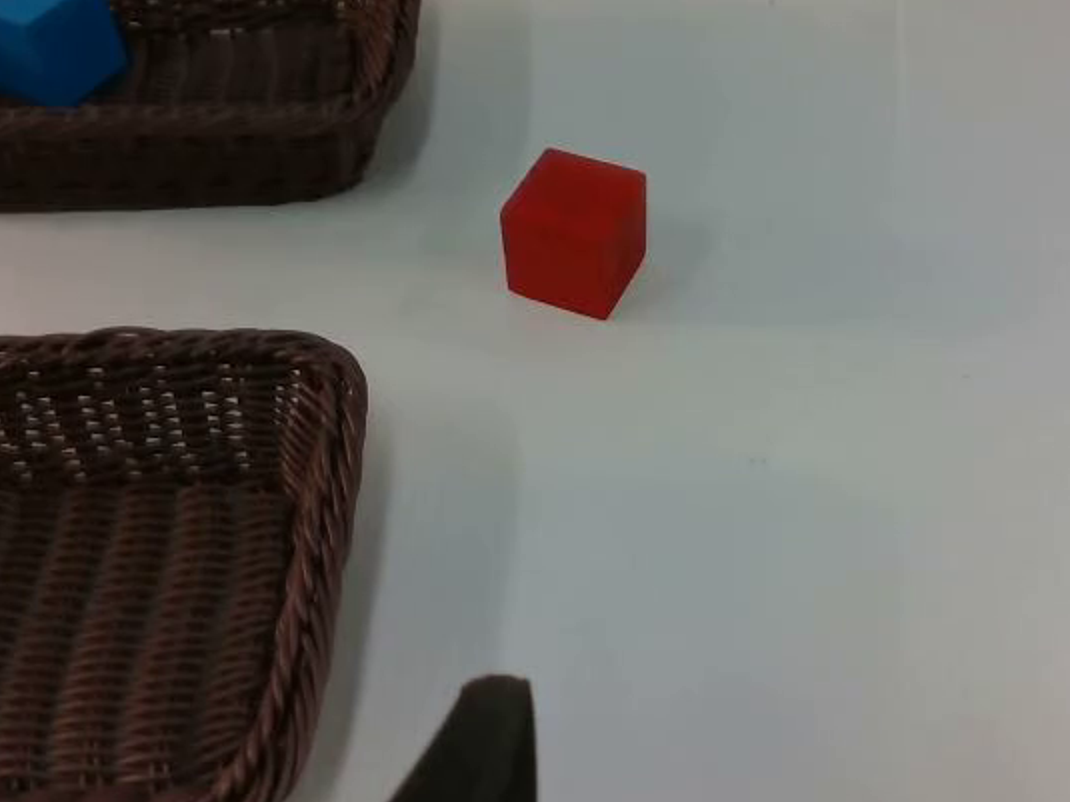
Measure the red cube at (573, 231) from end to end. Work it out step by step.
Actual size ≈ 6.6 cm
Edges: (552, 305), (594, 159)
Size in pixels = √((594 − 552)² + (305 − 159)²) = 152 px
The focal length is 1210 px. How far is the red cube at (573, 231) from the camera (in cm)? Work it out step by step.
Depth = focal length × actual size / size in pixels = 1210 × 6.6 / 152 = 52.5 cm
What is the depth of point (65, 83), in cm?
61.7
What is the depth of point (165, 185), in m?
0.58
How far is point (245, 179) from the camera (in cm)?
57.9
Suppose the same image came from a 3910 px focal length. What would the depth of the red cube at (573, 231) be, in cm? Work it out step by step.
Depth = focal length × actual size / size in pixels = 3910 × 6.6 / 152 = 169.8 cm
